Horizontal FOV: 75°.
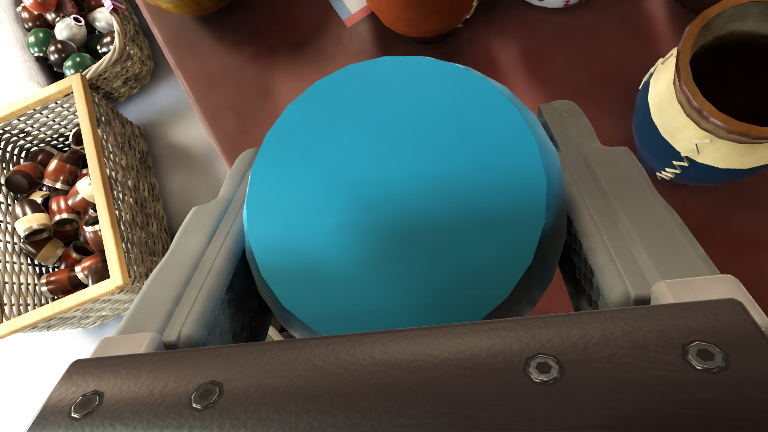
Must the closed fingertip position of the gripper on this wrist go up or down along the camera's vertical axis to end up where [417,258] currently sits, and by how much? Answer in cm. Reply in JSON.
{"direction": "down", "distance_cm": 2.4}

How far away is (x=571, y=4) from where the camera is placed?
407 mm

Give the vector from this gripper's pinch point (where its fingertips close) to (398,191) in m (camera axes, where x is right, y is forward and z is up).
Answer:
(-0.004, -0.048, -0.010)

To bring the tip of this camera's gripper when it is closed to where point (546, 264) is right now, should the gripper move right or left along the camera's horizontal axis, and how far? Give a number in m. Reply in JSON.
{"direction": "right", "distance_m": 0.026}

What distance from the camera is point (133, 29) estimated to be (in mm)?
1403

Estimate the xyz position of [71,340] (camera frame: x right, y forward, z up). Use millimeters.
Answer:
(-810, 1294, -323)

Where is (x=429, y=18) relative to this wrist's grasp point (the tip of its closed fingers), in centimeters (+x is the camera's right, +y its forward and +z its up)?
(2.6, 21.3, 12.9)

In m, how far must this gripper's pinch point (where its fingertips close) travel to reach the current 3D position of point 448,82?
0.05

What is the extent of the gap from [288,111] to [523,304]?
66 mm

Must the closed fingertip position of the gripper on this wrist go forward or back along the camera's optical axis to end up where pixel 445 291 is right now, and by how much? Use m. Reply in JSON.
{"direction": "back", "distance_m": 0.055}

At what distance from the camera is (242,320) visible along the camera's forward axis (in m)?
0.12

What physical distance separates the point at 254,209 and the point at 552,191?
63 millimetres

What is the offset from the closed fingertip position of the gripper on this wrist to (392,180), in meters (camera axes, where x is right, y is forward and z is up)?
(-0.005, -0.047, -0.008)

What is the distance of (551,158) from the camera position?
0.11 m

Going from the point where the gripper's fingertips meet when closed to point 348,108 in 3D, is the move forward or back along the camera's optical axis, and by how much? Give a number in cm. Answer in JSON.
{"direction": "back", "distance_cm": 4.2}

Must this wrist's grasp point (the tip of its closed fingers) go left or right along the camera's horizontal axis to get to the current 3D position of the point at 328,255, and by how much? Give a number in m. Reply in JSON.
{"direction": "left", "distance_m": 0.019}

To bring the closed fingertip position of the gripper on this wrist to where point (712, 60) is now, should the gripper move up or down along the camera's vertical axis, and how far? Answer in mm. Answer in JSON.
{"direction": "up", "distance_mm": 87}

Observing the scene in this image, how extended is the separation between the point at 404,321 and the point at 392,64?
0.06m

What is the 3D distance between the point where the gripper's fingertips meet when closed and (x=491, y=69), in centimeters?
29.3

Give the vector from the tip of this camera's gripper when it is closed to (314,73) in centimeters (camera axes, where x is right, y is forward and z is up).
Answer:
(-6.9, 29.0, 11.1)
